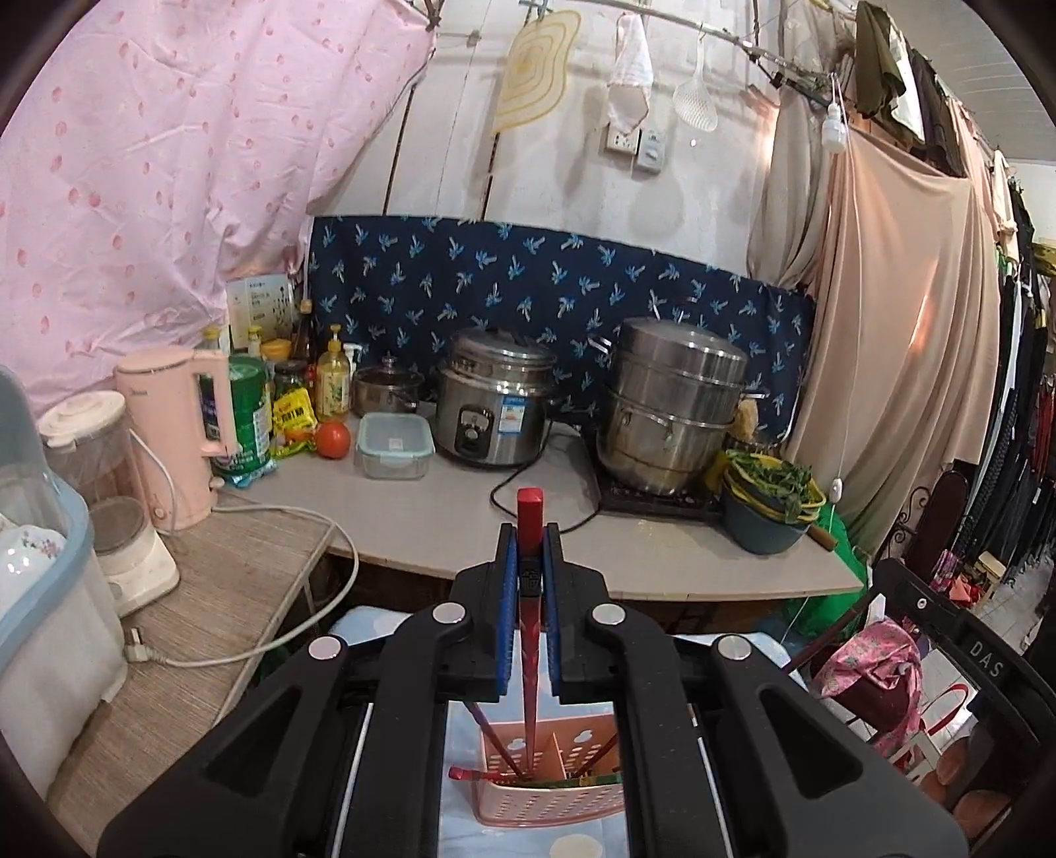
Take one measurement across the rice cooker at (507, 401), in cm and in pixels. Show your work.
Real size: about 22.8 cm
Endpoints: (438, 392), (547, 407)
Size in pixels = sqrt((547 - 438)^2 + (407 - 392)^2) = 110 px
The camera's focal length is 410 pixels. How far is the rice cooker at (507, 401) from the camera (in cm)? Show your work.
Depth = focal length * real size / size in pixels = 410 * 22.8 / 110 = 85.0 cm
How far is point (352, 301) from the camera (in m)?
1.01
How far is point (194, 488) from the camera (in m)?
0.43
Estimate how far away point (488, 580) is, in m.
0.09
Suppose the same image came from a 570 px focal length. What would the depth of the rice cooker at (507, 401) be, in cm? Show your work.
Depth = focal length * real size / size in pixels = 570 * 22.8 / 110 = 118.1 cm
